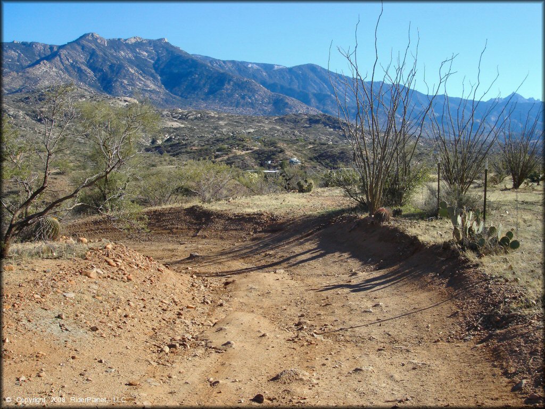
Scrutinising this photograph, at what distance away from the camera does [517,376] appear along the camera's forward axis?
451cm

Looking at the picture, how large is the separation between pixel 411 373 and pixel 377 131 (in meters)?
8.34

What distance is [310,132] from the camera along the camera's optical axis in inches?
2697

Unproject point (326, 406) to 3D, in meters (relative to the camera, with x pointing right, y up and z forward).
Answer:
(0.54, -2.02, 4.30)

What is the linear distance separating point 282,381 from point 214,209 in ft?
39.2

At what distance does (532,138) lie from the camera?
25.1 m

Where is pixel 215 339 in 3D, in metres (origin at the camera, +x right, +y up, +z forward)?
(-0.85, -1.99, 6.32)

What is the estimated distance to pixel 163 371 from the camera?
17.1 feet

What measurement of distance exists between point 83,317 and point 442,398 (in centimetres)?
470

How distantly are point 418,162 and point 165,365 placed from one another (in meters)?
13.5

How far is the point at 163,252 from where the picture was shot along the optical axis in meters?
13.2

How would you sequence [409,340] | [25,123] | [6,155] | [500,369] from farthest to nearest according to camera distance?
[25,123] → [6,155] → [409,340] → [500,369]

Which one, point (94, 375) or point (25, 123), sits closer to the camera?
point (94, 375)

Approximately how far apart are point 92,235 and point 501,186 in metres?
20.0

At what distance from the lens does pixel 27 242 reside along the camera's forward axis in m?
10.2

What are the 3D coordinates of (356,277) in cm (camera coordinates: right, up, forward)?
(184, -160, 934)

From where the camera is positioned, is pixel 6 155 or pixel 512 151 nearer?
pixel 6 155

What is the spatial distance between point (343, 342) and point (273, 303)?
222cm

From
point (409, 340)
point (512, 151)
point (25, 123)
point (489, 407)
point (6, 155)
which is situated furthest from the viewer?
point (512, 151)

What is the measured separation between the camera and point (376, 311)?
719cm

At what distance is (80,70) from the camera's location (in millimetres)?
76750

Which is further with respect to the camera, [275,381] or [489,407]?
[275,381]

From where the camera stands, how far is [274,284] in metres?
9.39
